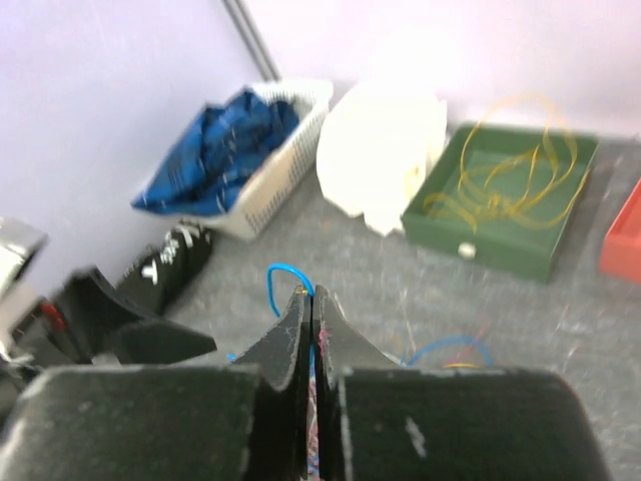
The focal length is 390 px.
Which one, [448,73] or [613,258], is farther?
[448,73]

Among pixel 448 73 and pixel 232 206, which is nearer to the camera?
pixel 232 206

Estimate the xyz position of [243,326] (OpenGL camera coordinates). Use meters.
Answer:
(-0.113, -0.128, -0.591)

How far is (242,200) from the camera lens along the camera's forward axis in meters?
0.601

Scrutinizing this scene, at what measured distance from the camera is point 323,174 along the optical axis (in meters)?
0.661

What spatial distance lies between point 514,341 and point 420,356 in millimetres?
105

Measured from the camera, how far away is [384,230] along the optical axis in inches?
23.17

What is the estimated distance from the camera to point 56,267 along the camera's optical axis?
67.0cm

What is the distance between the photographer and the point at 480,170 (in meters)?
0.591

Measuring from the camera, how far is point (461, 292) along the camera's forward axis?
493 mm

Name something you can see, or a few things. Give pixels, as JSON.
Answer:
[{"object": "thin blue wire", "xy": [283, 267]}]

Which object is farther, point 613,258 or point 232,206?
point 232,206

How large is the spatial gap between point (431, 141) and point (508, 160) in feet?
0.384

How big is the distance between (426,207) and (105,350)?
43.4 centimetres

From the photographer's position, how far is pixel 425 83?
686 millimetres

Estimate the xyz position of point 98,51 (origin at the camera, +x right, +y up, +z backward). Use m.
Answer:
(-0.361, 0.311, -0.635)

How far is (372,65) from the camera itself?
28.37 inches

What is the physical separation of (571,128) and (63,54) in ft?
2.605
